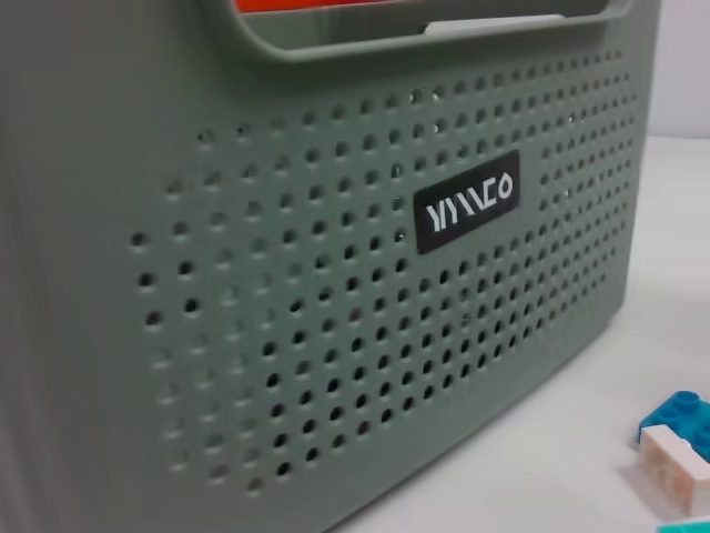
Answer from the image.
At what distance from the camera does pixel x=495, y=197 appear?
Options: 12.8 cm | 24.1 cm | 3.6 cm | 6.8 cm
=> 24.1 cm
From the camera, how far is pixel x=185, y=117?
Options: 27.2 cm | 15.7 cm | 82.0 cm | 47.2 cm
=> 15.7 cm
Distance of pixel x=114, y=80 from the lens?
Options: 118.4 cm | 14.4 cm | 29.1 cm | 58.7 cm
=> 14.4 cm
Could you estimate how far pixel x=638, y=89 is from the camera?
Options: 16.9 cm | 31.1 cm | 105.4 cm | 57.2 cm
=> 31.1 cm
